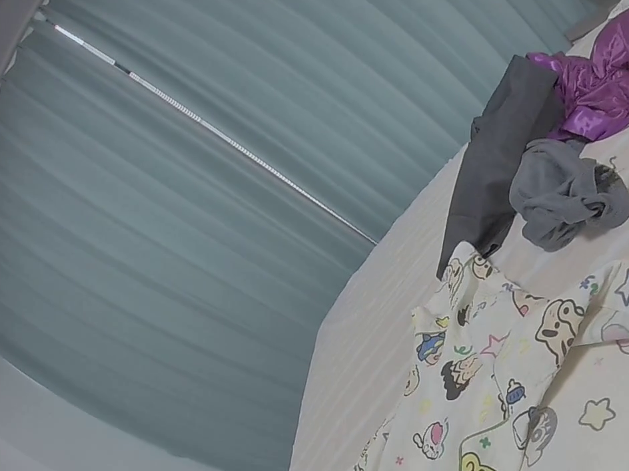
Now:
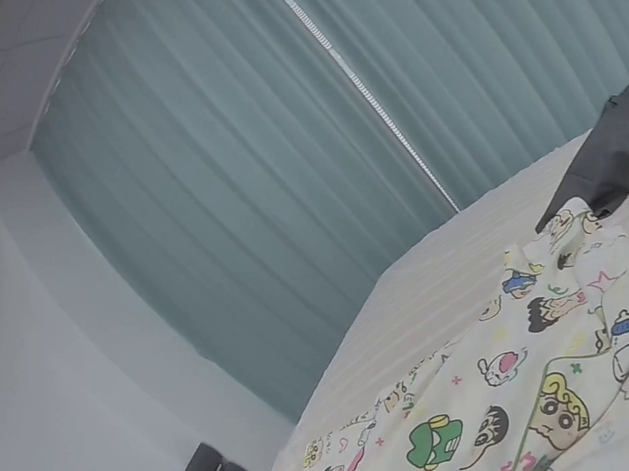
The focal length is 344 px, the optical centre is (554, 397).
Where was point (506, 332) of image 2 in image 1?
[429, 402]
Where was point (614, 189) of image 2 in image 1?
[498, 219]
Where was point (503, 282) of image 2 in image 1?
[416, 348]
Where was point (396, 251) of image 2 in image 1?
[327, 299]
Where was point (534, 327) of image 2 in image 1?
[450, 394]
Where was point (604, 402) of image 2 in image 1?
[514, 469]
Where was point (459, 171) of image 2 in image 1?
[363, 205]
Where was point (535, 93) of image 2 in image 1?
[417, 107]
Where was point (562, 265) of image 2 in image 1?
[462, 321]
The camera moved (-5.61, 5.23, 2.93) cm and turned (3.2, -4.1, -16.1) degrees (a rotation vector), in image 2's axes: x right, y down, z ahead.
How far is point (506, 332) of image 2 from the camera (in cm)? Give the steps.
In image 1: (429, 402)
Lens distortion: small
Without the rotation = (429, 402) rotated by (-3.2, 4.1, 16.1) degrees = (457, 390)
Shift in y = 390 - 332 = 58 px
Pixels from centre = 390 - 397 = -7 px
Depth = (focal length * move down - pixels from centre * move ahead) / shift = (344 * 5.23 - (-7) * 2.93) / 58 = (1799.12 - (-20.51)) / 58 = 1819.63 / 58 = 31.4 cm
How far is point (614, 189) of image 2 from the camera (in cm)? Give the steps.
In image 1: (498, 219)
Lens distortion: too large to triangulate
Depth ~ 40.2 cm
